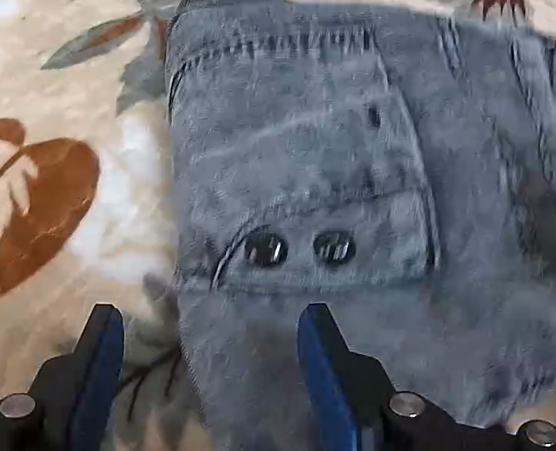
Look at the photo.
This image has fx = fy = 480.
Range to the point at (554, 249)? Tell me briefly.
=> I'd say 16.6 centimeters.
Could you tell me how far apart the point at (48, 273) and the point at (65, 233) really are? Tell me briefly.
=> Roughly 2.1 centimeters in a straight line.
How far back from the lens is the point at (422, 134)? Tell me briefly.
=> Looks like 17.5 centimeters.
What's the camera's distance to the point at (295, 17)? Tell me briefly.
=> Looks like 20.1 centimeters.
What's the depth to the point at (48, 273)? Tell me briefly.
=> The depth is 18.8 centimeters.
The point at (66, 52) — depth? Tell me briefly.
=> Depth: 26.5 centimeters.
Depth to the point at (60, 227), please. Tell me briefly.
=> That's 20.0 centimeters.
